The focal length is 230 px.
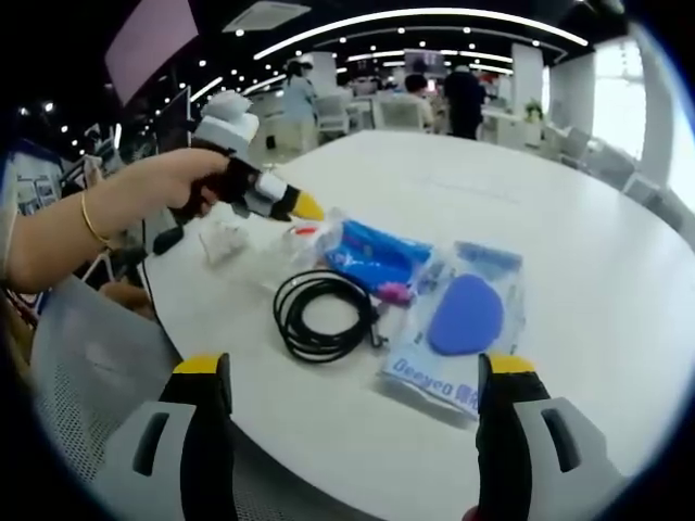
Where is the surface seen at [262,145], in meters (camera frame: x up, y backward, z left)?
(2.411, -4.339, 1.963)

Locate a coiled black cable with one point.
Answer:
[323,309]

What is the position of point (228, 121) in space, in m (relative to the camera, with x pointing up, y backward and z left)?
(0.145, -0.189, 0.132)

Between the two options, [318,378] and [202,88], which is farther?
[202,88]

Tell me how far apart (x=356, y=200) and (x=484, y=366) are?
0.414m

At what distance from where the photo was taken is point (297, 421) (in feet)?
0.535

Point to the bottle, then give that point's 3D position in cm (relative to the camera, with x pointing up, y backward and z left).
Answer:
(299, 241), at (2.0, -29.8, 7.0)

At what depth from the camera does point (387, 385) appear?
184 mm

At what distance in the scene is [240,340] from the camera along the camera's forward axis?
9.27 inches

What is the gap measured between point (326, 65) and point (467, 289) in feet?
17.131

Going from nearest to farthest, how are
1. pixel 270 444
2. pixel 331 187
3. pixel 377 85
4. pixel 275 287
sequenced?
pixel 270 444 < pixel 275 287 < pixel 331 187 < pixel 377 85

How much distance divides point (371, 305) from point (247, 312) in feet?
0.525

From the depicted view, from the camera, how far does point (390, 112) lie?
2.122 metres

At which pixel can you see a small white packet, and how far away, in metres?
(223,239), 0.369 metres

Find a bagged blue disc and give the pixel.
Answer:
(465,317)

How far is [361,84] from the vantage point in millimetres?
2762

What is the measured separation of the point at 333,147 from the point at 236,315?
2.612ft

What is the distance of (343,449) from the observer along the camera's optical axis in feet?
0.461

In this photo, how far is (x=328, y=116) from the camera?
2564 mm

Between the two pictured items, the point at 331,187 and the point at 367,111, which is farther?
the point at 367,111

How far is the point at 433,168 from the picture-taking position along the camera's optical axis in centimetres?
56.7

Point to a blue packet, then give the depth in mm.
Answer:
[375,253], 298 mm
